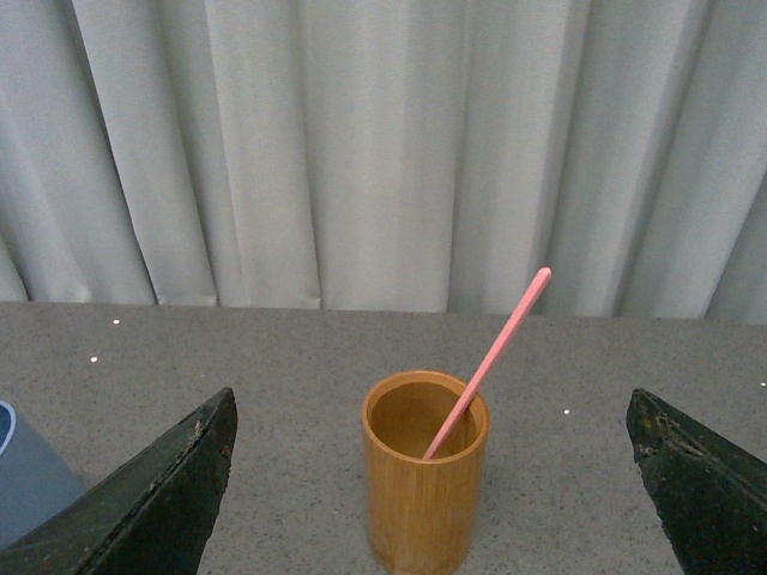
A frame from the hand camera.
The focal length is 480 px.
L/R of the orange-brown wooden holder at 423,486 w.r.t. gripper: right
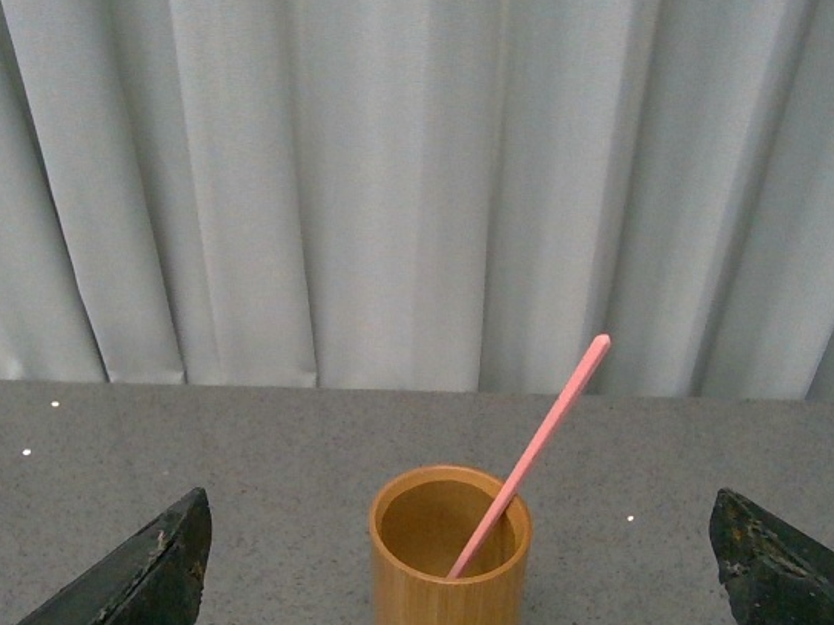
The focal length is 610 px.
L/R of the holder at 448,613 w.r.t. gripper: right
